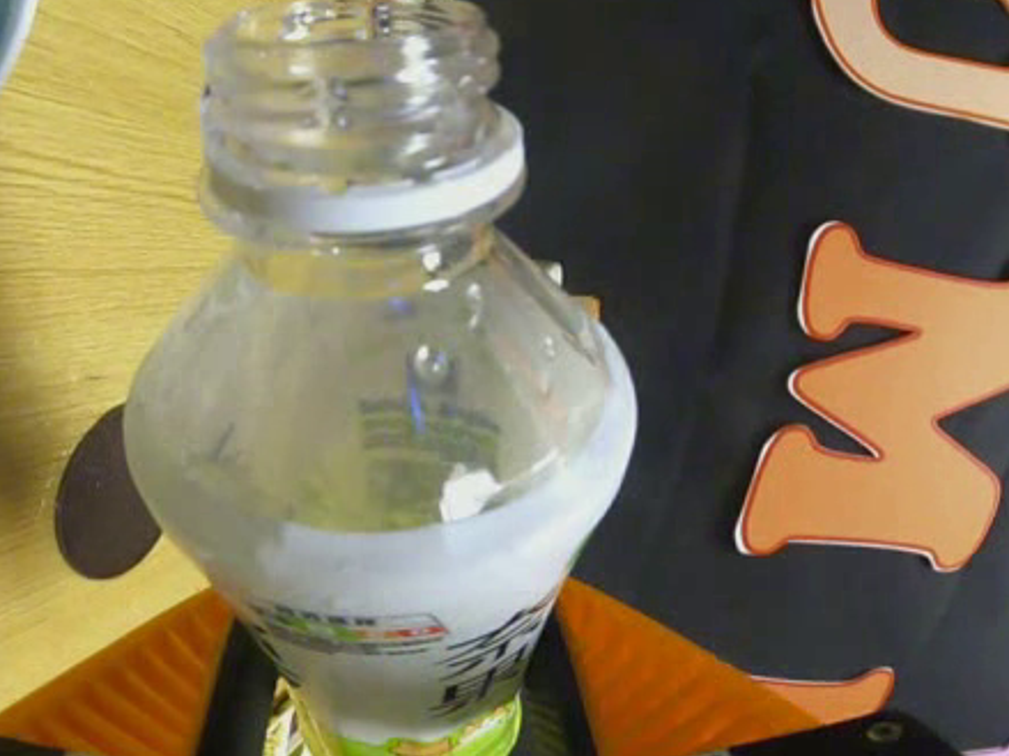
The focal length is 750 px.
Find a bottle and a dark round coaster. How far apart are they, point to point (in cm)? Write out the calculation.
Bottle: at (378, 398), depth ≈ 7.8 cm
Dark round coaster: at (102, 520), depth ≈ 35.7 cm
Difference in the image plane ≈ 20.8 cm
Depth difference = 35.7 − 7.8 = 27.9 cm
Distance = √(difference in the image plane² + depth difference²) = √(20.8² + 27.9²) = 34.8 cm
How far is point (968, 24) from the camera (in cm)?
59.7
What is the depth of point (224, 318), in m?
0.083
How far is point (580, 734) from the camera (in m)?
0.086
